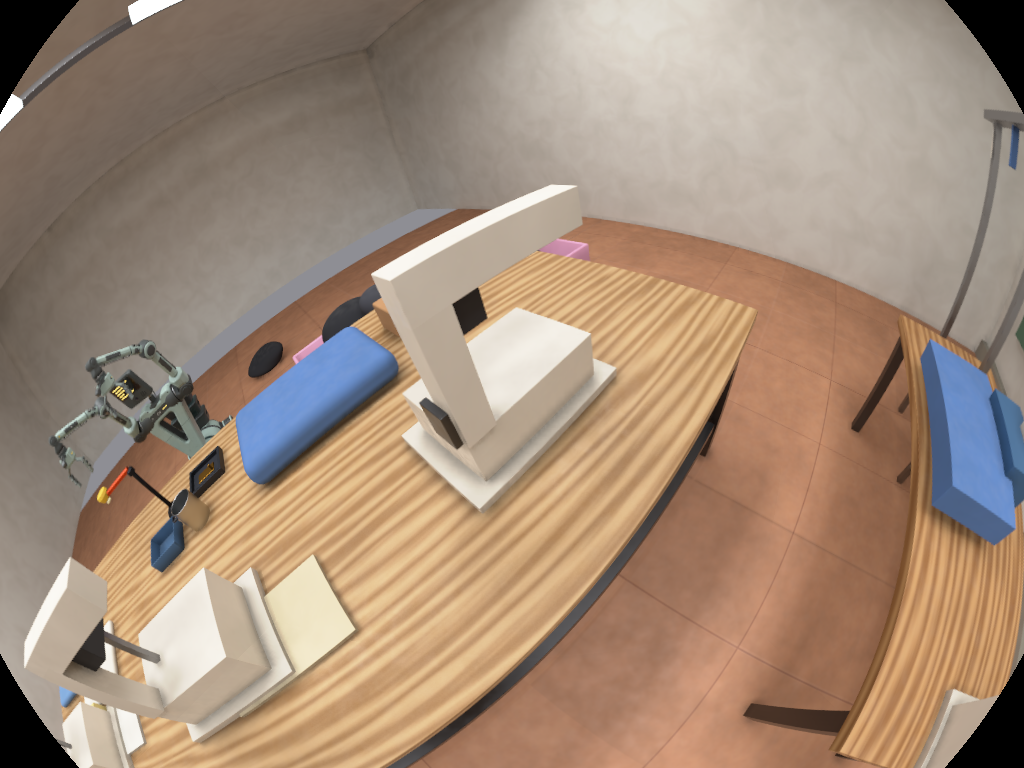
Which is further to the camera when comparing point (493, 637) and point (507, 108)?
point (507, 108)

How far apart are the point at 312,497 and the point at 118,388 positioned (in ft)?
4.484

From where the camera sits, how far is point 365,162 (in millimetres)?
5691

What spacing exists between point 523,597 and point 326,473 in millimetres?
719

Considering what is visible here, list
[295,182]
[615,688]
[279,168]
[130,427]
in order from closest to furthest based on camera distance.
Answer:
[615,688] < [130,427] < [279,168] < [295,182]

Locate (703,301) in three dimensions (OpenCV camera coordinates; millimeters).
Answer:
(745, -321, 1191)

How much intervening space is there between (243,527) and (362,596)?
1.910 feet

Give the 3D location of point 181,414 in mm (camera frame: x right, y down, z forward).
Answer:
(-1763, 163, 1262)

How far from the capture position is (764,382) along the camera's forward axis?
176.7cm

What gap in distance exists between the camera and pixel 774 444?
4.828 feet

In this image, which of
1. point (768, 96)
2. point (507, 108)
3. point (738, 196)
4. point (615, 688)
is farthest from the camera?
point (507, 108)

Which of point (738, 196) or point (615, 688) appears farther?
point (738, 196)

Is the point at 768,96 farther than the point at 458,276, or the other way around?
the point at 768,96

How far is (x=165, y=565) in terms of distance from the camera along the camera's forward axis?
0.739m

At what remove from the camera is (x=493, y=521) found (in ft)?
2.512

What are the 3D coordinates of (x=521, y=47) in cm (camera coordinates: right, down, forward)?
(11.9, -422.3, 292.6)

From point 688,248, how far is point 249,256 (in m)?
7.002

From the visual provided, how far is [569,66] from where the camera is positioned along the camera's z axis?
2.814 metres

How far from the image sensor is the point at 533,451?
85.1 cm

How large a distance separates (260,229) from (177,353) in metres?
2.837

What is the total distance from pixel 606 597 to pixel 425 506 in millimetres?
909

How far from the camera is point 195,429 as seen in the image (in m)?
1.351

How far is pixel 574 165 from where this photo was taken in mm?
3834
